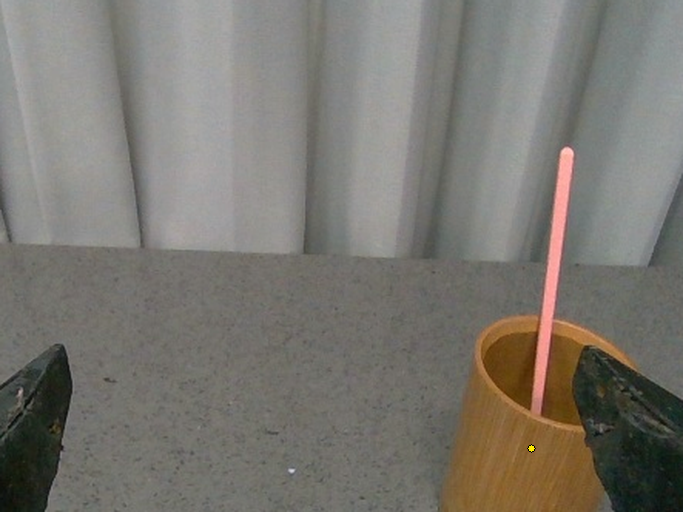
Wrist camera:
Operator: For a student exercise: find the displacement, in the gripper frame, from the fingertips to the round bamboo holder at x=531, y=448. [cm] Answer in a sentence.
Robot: I can touch the round bamboo holder at x=531, y=448 with my fingertips by moving 12.2 cm right, 17.1 cm down and 12.5 cm forward.
